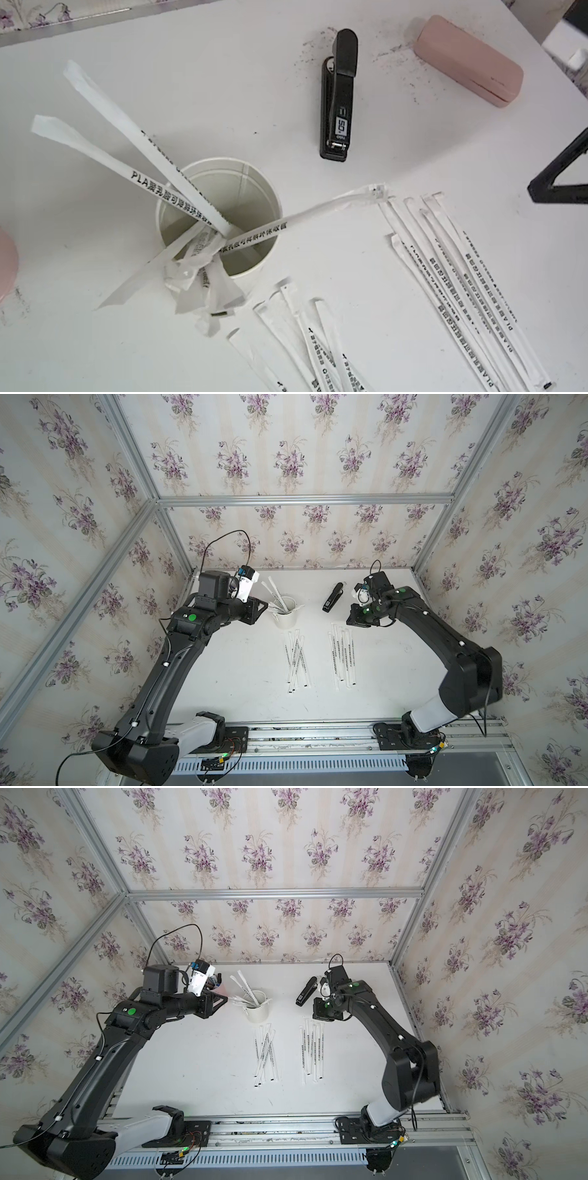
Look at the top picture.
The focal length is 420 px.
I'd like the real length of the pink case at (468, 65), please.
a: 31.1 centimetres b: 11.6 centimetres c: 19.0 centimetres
c
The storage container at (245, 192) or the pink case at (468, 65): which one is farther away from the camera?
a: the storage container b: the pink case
b
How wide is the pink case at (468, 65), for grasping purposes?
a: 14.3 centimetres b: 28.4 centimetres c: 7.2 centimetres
c
